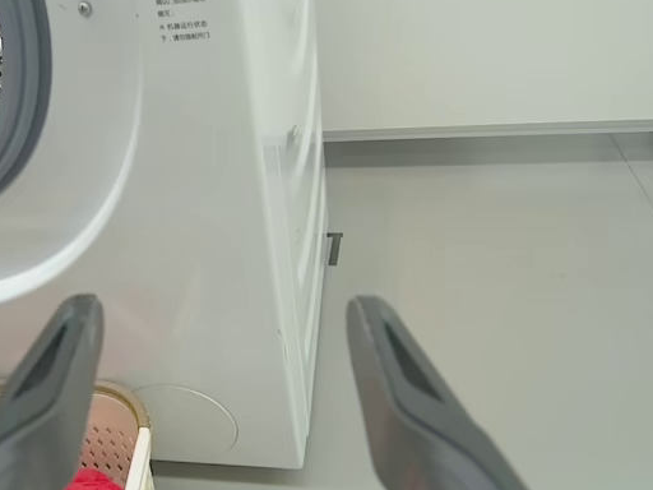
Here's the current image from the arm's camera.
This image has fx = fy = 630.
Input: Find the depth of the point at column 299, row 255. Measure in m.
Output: 0.527 metres
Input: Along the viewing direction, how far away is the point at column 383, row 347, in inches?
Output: 3.6 inches
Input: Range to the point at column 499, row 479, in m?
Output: 0.073 metres
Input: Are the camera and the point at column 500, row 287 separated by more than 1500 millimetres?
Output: nope
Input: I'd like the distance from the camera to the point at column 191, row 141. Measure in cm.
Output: 36.4 centimetres
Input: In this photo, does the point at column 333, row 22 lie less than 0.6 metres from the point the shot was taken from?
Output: nope
